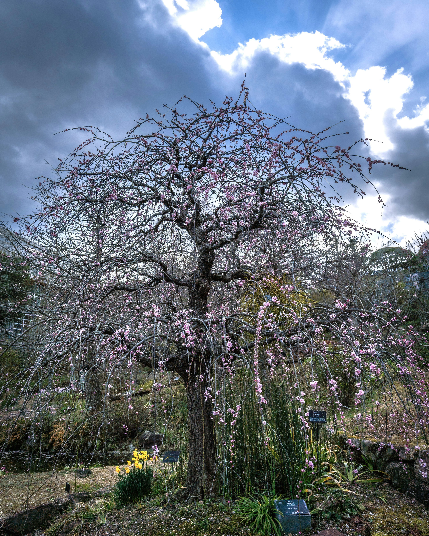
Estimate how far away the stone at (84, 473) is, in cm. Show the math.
Edge pixels: (75, 473), (92, 472)
Physical size: about 25.0 cm
Size in pixels = sqrt((92 - 75)^2 + (473 - 472)^2) = 17 px
Focal length: about 330 px
Distance from the camera = focal length * physical size / size in pixels = 330 * 25.0 / 17 = 485.3 cm
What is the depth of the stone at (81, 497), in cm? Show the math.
Edge pixels: (69, 499), (91, 495)
Physical size: about 26.8 cm
Size in pixels = sqrt((91 - 69)^2 + (499 - 495)^2) = 22 px
Distance from the camera = focal length * physical size / size in pixels = 330 * 26.8 / 22 = 402.0 cm
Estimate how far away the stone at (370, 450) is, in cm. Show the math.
Edge pixels: (372, 441), (372, 462)
Physical size: about 24.3 cm
Size in pixels = 462 - 441 = 21 px
Distance from the camera = focal length * physical size / size in pixels = 330 * 24.3 / 21 = 381.9 cm
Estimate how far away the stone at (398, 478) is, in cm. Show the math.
Edge pixels: (387, 465), (411, 479)
Physical size: about 29.3 cm
Size in pixels = sqrt((411 - 387)^2 + (479 - 465)^2) = 28 px
Distance from the camera = focal length * physical size / size in pixels = 330 * 29.3 / 28 = 345.3 cm
